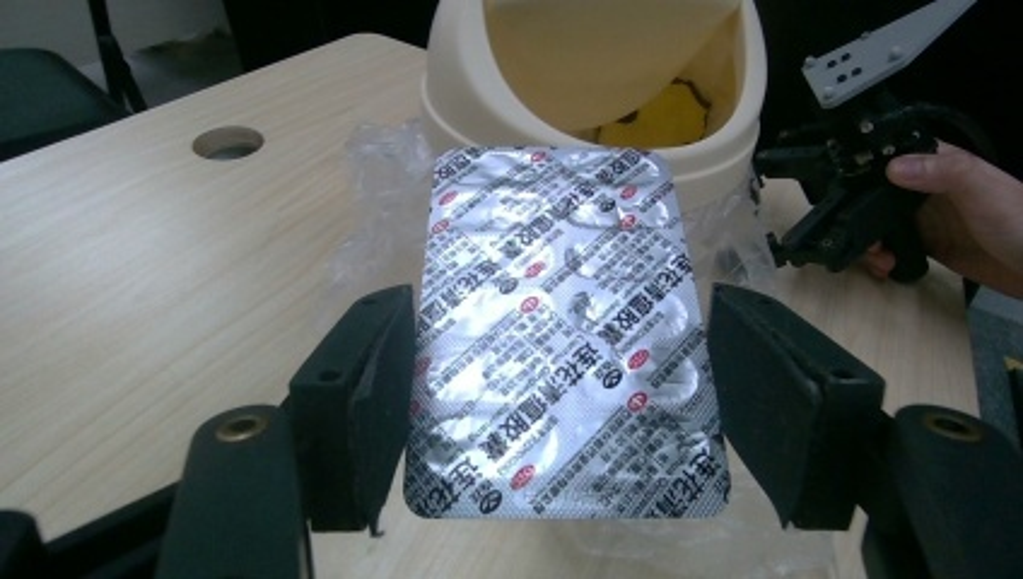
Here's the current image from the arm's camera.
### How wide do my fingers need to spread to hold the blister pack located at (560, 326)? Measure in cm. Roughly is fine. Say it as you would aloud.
Five centimetres.

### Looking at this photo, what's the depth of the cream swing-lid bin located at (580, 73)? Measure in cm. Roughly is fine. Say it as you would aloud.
Twenty-one centimetres.

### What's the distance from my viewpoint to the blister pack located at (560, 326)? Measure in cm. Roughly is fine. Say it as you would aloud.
Ten centimetres.

